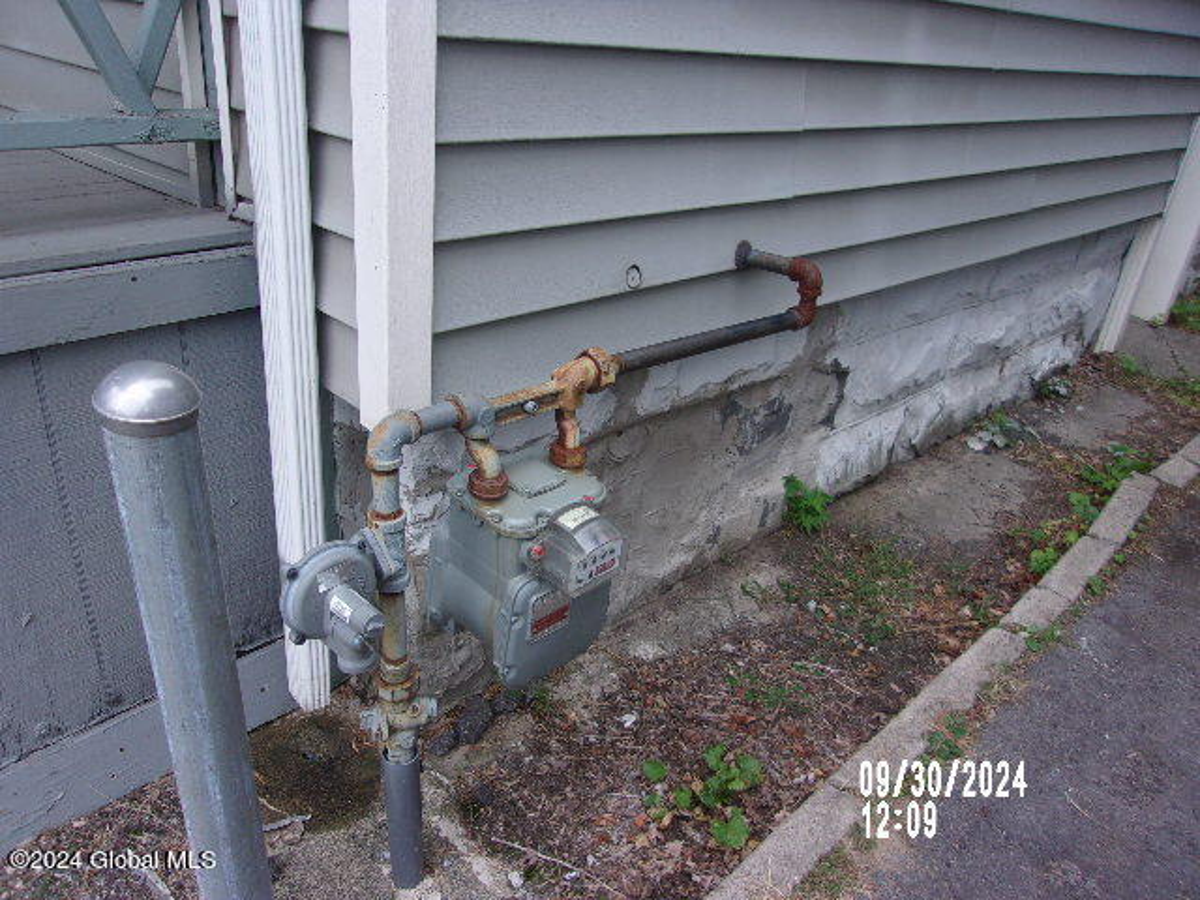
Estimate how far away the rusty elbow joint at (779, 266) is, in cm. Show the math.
Edge pixels: (739, 242), (816, 315)
Real size ≈ 20.3 cm
Apparent size = √((816 - 739)² + (315 - 242)²) = 106 px
Focal length ≈ 940 px
Distance = focal length × real size / apparent size = 940 × 20.3 / 106 = 180.0 cm
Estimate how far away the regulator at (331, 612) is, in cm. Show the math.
Edge pixels: (359, 532), (358, 675)
Real size ≈ 18.1 cm
Apparent size = √((359 - 358)² + (675 - 532)²) = 143 px
Distance = focal length × real size / apparent size = 940 × 18.1 / 143 = 119.0 cm
